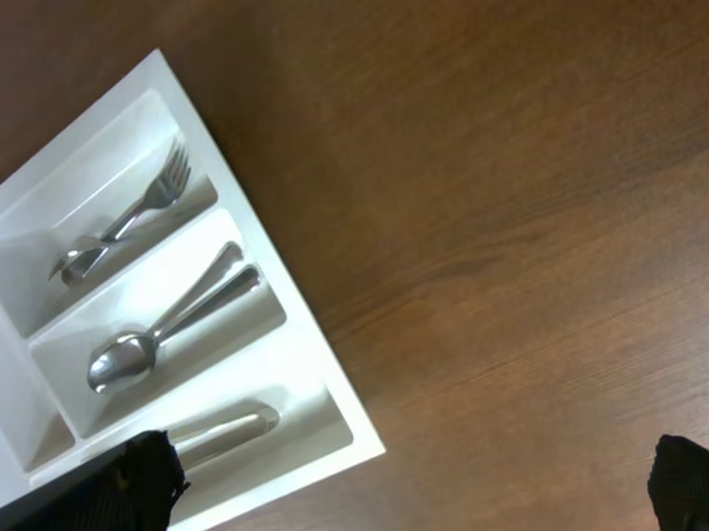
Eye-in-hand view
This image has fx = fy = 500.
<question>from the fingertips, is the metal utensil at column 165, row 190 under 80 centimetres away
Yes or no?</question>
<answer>yes</answer>
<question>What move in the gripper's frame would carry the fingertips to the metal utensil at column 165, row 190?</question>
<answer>20.9 centimetres to the left, 3.8 centimetres down, 33.9 centimetres forward</answer>
